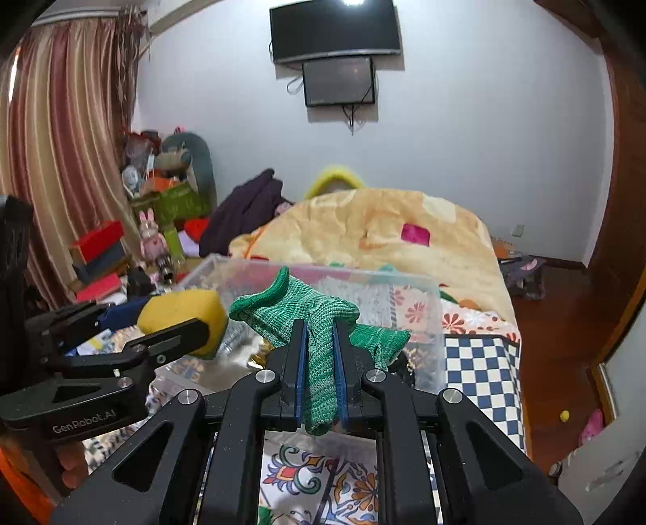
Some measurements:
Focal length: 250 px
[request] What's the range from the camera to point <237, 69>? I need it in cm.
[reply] 117.9 centimetres
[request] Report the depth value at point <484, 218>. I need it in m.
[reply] 1.330 metres
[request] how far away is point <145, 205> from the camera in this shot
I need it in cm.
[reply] 134.8 centimetres
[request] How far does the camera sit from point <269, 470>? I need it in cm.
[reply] 14.5 centimetres
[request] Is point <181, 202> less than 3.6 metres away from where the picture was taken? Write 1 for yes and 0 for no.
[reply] 1
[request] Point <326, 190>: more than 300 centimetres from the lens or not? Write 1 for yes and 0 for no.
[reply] 0
